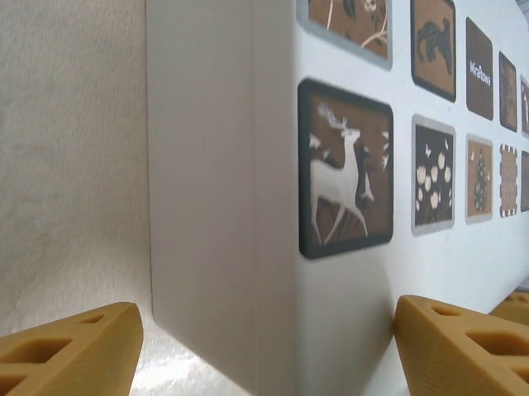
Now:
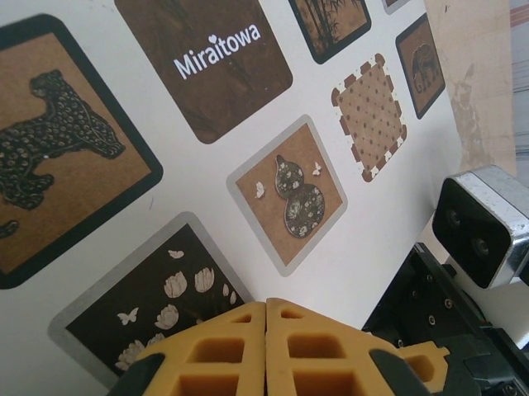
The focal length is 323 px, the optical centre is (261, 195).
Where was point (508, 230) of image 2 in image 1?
out of view
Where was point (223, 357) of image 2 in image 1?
on the gripper
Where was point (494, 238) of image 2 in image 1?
out of view
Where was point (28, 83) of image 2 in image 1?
out of view
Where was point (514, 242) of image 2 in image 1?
out of view
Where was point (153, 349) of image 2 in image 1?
on the gripper
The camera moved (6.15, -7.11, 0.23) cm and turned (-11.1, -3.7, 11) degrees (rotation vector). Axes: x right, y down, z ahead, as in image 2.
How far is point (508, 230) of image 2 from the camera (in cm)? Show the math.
Same point in image 1: out of view, so can't triangulate
Depth ~ 12.3 cm
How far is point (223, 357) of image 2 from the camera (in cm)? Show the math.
Same point in image 1: it moves with the camera, so can't triangulate
Depth ~ 7.3 cm
